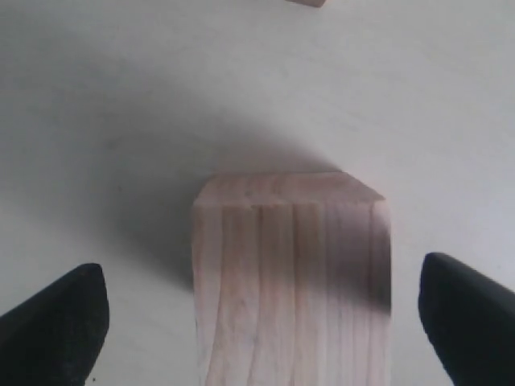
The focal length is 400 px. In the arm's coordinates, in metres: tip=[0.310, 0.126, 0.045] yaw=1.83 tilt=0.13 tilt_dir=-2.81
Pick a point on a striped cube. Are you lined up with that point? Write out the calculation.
Striped cube: pixel (290, 265)
Where the gripper would land: (261, 284)
Error right in the image ~ 0.009 m
Error up in the image ~ 0.006 m
Image right, in the arm's axes = (cos(yaw), sin(yaw)) = (cos(1.83), sin(1.83)) = (-0.256, 0.967)
Image up, in the arm's axes = (-sin(yaw), cos(yaw)) = (-0.967, -0.256)
Move = error right * image right + error up * image up = 0.009 * (-0.256, 0.967) + 0.006 * (-0.967, -0.256) = (-0.008, 0.007) m
Goal = tip + move = (0.310, 0.126) + (-0.008, 0.007) = (0.302, 0.133) m
Length of the move = sqrt((-0.008)**2 + 0.007**2) = 0.011 m
Lined up (within 0.02 m)? 0.011 < 0.02, so yes
